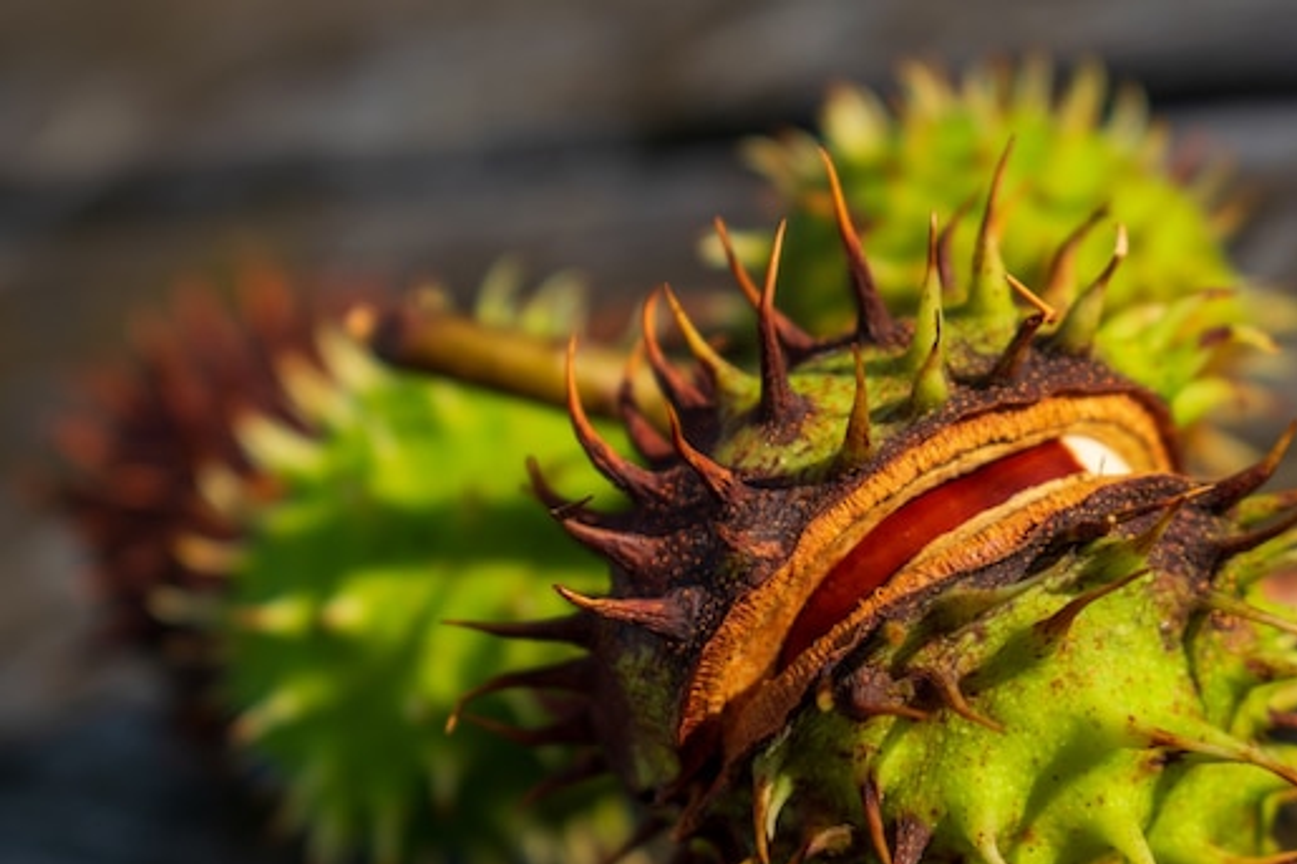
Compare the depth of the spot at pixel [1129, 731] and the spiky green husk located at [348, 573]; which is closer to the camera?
spot at pixel [1129, 731]
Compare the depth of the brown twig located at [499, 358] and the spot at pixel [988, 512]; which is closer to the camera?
spot at pixel [988, 512]
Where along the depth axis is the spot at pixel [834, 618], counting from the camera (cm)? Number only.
14.7
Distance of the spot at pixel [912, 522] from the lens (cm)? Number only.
14.8
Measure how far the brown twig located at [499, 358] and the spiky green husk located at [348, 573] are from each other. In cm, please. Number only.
2.3
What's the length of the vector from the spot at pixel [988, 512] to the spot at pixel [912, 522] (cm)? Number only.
0.5
